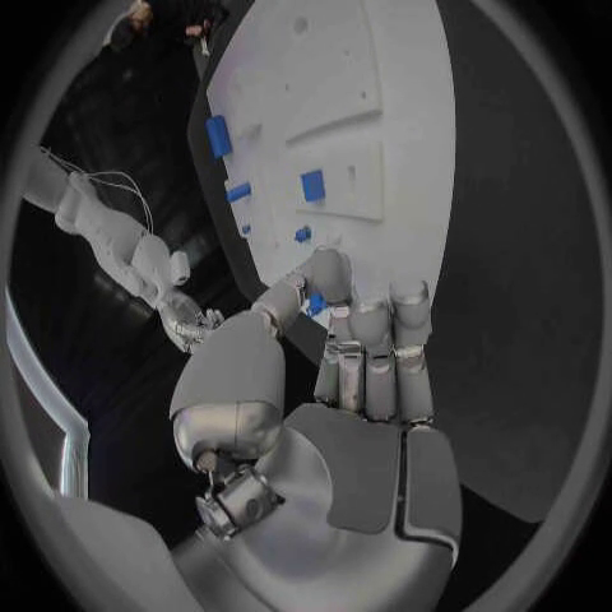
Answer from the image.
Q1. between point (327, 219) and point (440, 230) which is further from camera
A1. Point (327, 219).

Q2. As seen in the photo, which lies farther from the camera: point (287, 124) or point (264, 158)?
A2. Point (264, 158).

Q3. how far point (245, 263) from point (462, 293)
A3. 52.4 cm.

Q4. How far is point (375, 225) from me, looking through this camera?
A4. 13.8 cm.

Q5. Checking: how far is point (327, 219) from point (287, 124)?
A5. 9.2 cm.

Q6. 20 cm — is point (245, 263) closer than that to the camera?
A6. No.

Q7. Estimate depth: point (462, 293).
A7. 10.8 cm.

